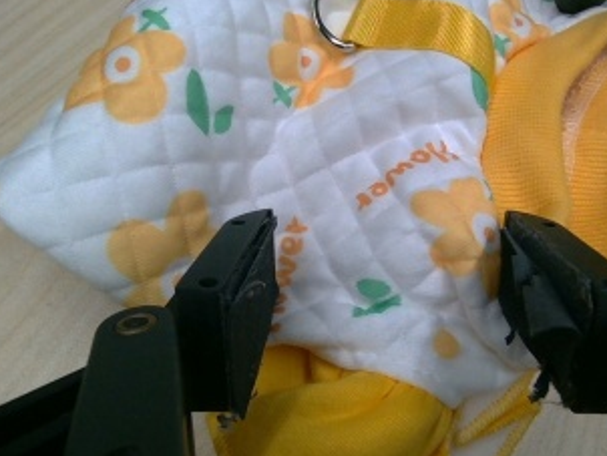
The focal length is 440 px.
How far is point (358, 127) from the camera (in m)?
0.101
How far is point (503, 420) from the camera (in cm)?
8.9
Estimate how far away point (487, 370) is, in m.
0.085
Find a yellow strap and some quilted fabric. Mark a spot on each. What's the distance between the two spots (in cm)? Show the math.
Yellow strap: at (394, 23), depth ≈ 11.4 cm
Quilted fabric: at (220, 119), depth ≈ 9.9 cm
Offset across the image ≈ 5.0 cm
Depth offset = 11.4 − 9.9 = 1.5 cm
Distance = √(offset across the image² + depth offset²) = √(5.0² + 1.5²) = 5.2 cm
